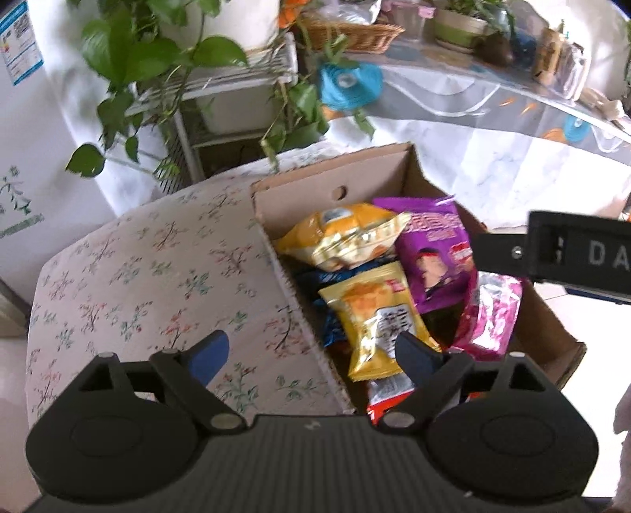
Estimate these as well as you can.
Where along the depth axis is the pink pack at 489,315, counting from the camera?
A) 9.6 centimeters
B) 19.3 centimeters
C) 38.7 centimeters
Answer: B)
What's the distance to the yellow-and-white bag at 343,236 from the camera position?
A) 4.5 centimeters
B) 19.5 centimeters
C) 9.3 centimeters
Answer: B)
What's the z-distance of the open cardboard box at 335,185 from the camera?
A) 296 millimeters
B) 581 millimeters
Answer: A)
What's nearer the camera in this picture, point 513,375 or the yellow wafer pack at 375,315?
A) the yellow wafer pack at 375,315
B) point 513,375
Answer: B)
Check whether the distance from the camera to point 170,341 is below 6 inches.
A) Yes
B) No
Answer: B)
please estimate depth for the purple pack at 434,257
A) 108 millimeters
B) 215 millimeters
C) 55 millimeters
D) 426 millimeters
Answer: B)
